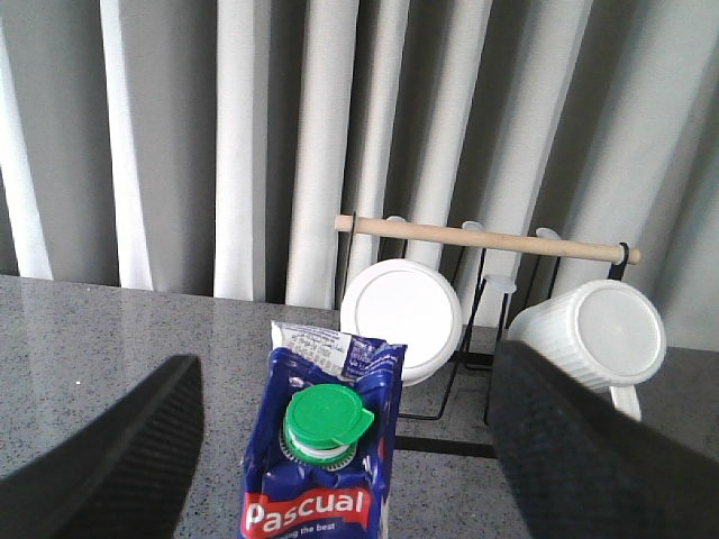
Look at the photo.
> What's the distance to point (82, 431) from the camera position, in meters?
0.080 m
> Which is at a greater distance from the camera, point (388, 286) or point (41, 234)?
point (41, 234)
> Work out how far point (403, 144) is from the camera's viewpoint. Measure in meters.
0.574 m
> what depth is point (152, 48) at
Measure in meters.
0.522 m
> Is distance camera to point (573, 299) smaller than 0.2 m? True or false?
false
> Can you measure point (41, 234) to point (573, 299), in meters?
0.540 m
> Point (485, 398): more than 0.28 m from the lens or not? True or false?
true
